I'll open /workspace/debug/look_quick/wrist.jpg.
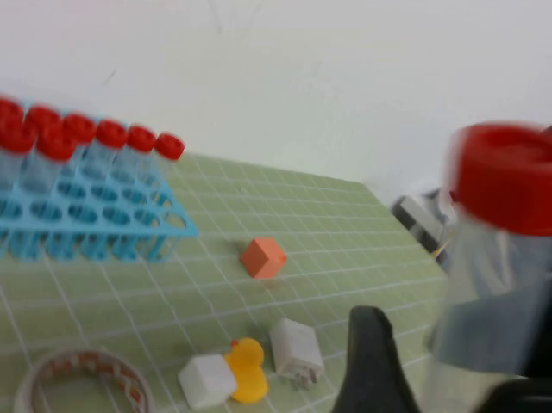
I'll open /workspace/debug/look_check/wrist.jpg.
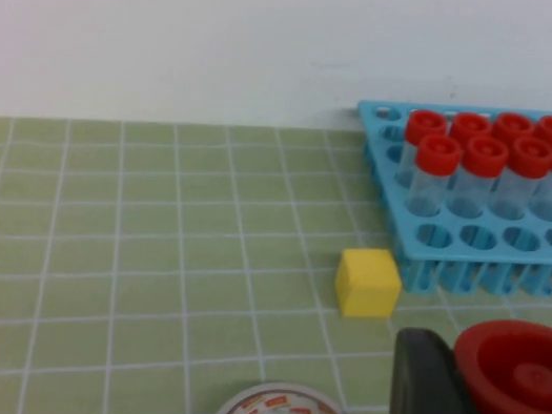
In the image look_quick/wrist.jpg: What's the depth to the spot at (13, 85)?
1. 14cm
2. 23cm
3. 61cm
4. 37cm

3

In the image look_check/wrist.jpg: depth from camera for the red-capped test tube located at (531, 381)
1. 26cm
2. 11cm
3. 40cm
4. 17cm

2

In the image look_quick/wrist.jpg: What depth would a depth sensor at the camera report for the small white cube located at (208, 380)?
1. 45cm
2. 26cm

1

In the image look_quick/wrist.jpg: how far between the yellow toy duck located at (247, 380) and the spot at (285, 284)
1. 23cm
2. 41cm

1

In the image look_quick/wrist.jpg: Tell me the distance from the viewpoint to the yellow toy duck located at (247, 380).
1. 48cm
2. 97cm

1

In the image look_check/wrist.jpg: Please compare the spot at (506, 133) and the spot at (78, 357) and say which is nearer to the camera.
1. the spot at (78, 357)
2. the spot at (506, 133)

1

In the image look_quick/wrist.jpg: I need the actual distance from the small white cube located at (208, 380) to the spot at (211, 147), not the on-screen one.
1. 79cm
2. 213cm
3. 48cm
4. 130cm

3

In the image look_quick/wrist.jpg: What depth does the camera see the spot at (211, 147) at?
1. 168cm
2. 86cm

2

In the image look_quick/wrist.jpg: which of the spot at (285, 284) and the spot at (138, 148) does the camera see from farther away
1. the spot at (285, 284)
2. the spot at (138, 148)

1

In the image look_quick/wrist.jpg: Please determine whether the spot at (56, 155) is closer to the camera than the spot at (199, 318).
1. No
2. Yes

2

